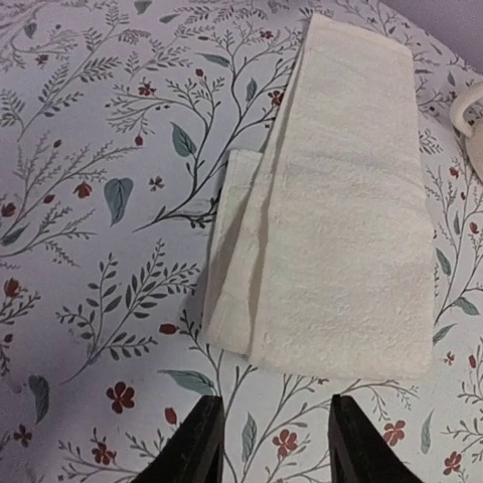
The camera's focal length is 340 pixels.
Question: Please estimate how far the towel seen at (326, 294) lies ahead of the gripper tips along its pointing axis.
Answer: 3.9 inches.

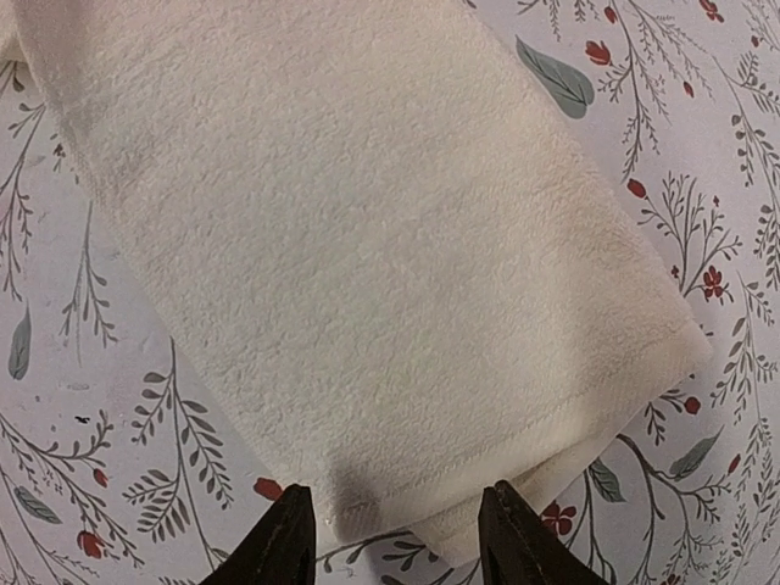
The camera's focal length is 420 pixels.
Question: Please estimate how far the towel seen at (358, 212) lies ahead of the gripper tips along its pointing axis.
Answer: 1.9 inches.

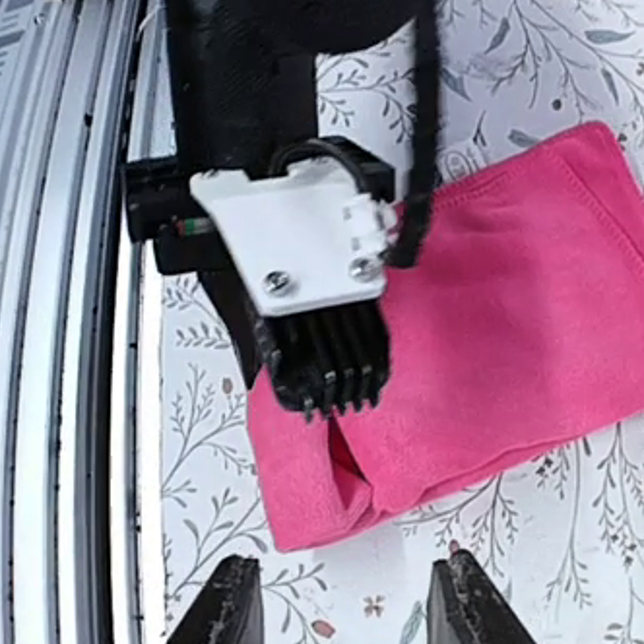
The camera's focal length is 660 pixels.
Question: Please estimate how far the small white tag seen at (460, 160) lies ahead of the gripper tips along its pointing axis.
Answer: 11.3 inches.

